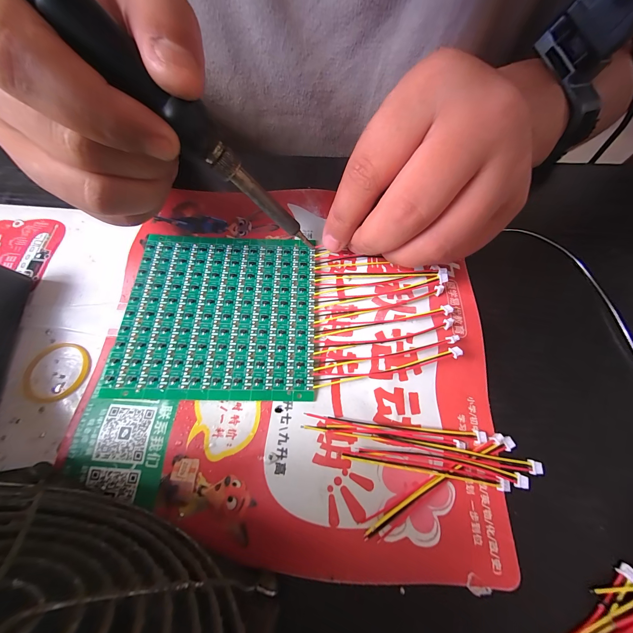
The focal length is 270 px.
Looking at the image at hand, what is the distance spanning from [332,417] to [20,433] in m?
0.150

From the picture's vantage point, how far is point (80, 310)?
0.498 feet

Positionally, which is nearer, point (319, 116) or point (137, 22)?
point (137, 22)

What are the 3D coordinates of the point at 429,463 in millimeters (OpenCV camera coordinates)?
(51, 66, 120)

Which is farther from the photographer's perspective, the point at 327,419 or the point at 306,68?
the point at 306,68

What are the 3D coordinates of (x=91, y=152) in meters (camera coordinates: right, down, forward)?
(-0.081, -0.059, 0.096)

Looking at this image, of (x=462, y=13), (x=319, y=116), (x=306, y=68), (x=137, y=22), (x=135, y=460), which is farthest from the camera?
(x=319, y=116)

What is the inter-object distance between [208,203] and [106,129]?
95 millimetres

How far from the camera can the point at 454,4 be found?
14.9cm

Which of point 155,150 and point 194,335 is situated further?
point 194,335

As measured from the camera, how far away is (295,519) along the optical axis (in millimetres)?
108

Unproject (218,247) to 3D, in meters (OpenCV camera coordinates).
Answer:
(-0.059, -0.042, 0.162)

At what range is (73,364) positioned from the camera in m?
0.142

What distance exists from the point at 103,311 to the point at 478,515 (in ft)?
0.690

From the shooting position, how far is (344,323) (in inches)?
5.65

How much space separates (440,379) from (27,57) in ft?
0.602

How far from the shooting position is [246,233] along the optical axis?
173 millimetres

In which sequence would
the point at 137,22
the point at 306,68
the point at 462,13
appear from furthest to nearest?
the point at 306,68 > the point at 462,13 > the point at 137,22

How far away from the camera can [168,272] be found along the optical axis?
0.503ft

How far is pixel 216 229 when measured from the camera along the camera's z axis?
173 millimetres

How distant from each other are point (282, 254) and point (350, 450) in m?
0.111

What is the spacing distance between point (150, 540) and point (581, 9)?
30.9 cm

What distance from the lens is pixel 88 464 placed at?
0.395 feet
